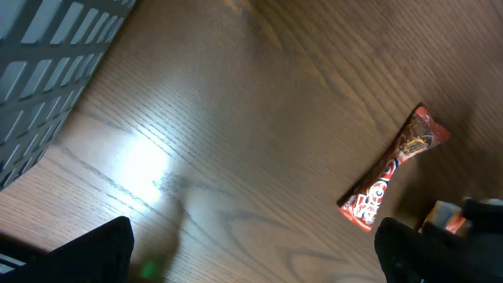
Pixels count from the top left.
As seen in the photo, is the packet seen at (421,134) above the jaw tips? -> Yes.
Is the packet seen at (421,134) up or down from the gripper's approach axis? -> Down.
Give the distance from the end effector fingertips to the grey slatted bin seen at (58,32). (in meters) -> 0.161 meters.
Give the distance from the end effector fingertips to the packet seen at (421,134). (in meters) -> 0.323 meters.
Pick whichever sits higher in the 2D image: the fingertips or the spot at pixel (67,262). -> The fingertips.
